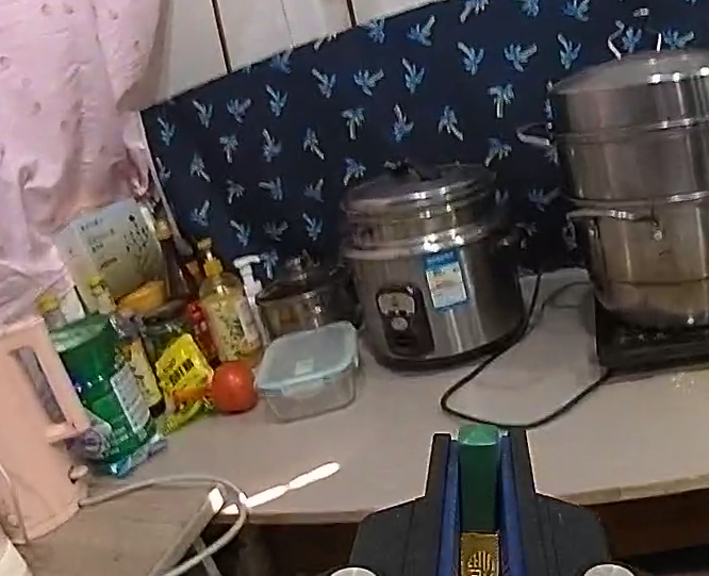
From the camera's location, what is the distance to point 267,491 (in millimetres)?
757

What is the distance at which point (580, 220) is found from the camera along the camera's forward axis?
795 millimetres

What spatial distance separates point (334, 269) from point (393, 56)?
1.273 ft

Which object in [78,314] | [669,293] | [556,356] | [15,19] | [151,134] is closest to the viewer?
[669,293]

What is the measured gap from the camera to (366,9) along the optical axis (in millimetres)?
1176

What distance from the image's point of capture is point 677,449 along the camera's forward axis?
0.590m

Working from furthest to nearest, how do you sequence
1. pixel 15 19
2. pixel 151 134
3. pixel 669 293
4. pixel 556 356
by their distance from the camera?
pixel 151 134 > pixel 15 19 > pixel 556 356 > pixel 669 293

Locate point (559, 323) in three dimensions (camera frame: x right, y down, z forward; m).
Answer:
(0.310, 0.054, 0.970)

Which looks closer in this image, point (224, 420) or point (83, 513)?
point (83, 513)

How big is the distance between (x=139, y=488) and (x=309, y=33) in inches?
34.66

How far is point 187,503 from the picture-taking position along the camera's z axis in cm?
72.3

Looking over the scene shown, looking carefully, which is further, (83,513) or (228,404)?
(228,404)

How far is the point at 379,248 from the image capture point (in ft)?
2.986

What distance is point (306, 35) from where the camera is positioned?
122.9 cm

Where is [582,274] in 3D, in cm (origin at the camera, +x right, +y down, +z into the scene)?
(40.5, -2.5, 112.8)

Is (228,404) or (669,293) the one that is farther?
(228,404)

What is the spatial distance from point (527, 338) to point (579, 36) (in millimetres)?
494

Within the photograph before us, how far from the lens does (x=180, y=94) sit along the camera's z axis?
1.249m

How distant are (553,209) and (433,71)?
31.4 cm

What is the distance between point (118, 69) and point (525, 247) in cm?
84.3

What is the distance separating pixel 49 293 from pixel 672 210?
970mm

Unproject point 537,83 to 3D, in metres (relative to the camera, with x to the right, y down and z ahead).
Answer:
(0.290, -0.338, 1.017)

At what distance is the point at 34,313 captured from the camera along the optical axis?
3.339 feet
